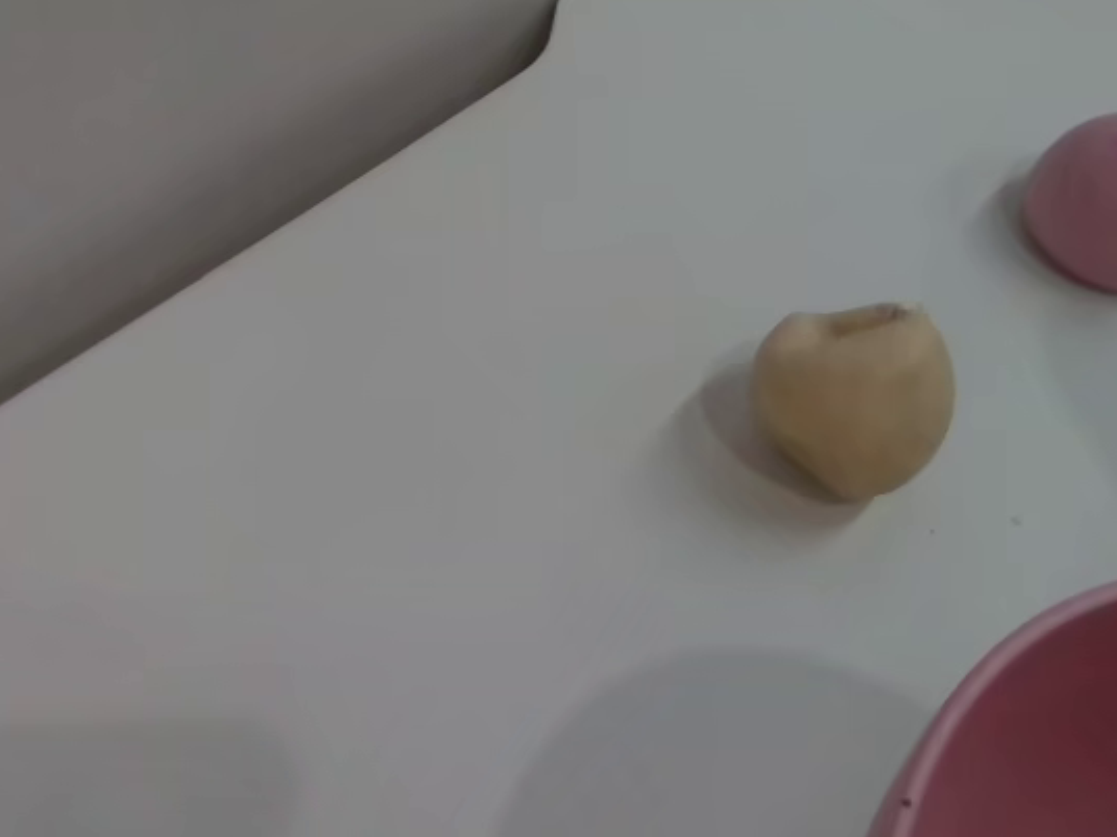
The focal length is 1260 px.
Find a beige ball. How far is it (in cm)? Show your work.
Location: (854, 399)
Edges: (753, 418), (957, 393)
Span in the image = √((957 - 753)² + (418 - 393)²) = 206 px
Physical span ≈ 5.6 cm
Distance from the camera = focal length × physical span / span in the image = 1260 × 5.6 / 206 = 34.3 cm
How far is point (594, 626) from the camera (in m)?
0.34
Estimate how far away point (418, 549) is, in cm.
34.6
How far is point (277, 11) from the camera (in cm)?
37.6
